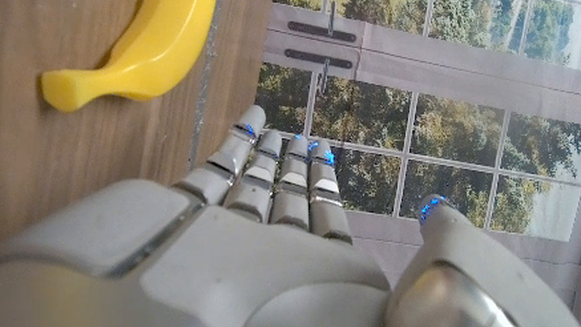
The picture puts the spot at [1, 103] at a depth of 12.1 centimetres.
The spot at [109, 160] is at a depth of 18.4 centimetres.
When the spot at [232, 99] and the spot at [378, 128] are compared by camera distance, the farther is the spot at [378, 128].
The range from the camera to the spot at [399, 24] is 52.4 centimetres.
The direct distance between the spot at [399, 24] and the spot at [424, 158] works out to 24.1 centimetres.
